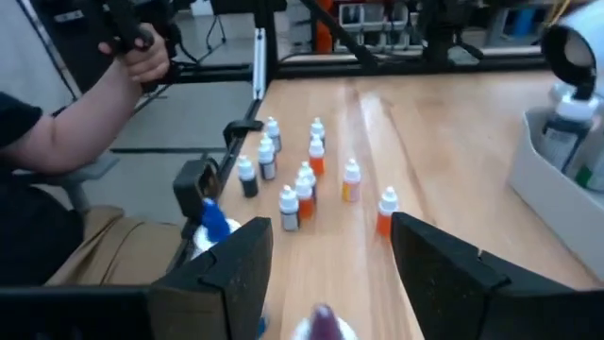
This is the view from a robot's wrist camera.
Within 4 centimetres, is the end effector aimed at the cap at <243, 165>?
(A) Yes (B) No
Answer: B
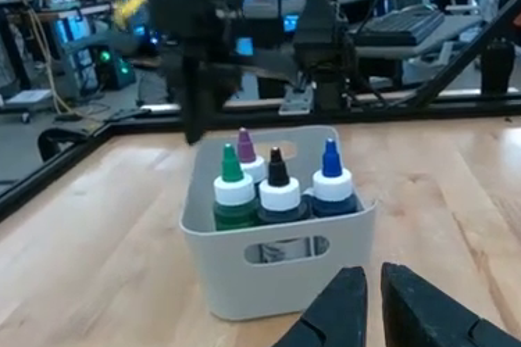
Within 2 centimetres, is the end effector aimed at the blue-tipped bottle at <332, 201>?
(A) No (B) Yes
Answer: A
